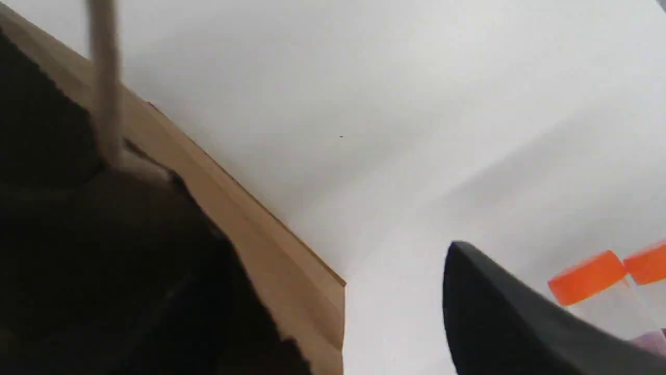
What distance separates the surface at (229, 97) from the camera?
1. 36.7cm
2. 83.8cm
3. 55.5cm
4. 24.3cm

1

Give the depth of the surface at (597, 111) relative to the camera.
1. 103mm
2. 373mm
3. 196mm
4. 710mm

2

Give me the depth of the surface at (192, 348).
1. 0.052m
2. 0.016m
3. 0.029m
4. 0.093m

4

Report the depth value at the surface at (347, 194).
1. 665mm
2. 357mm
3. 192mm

2

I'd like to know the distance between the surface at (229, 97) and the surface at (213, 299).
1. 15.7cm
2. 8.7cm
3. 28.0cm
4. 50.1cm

3

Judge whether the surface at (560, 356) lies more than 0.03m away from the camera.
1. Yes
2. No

1

